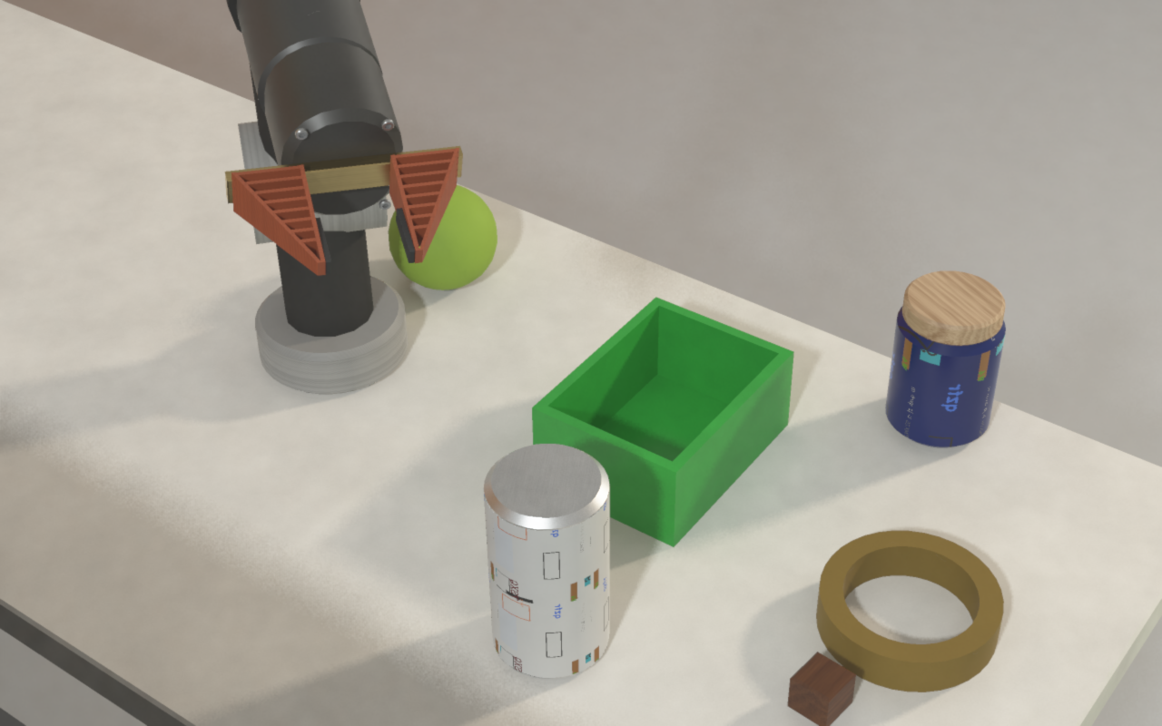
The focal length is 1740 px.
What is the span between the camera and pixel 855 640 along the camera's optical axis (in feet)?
3.121

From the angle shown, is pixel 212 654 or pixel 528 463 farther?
pixel 212 654

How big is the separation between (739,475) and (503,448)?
0.152 meters

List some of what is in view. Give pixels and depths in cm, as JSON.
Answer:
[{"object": "can", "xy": [548, 559], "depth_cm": 90.1}, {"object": "cube", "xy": [821, 690], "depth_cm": 92.2}]

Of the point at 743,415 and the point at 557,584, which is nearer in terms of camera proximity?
the point at 557,584

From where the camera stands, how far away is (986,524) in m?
1.056

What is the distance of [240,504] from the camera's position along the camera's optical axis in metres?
1.077

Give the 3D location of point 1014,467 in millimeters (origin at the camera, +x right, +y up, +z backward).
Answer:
(273, -66, -1096)

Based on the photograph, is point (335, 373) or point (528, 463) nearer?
point (528, 463)

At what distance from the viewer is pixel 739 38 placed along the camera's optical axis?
3.381 m

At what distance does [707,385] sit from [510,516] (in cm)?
28.7

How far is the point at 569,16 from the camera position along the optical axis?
3.460 metres

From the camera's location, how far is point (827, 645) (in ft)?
3.204

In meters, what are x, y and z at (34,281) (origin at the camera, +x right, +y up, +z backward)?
(-0.398, 0.059, -1.265)

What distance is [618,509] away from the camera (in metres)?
1.055

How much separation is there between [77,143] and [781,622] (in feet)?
2.451

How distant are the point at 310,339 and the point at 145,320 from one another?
150mm

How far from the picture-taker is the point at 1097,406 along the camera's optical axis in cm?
250.1
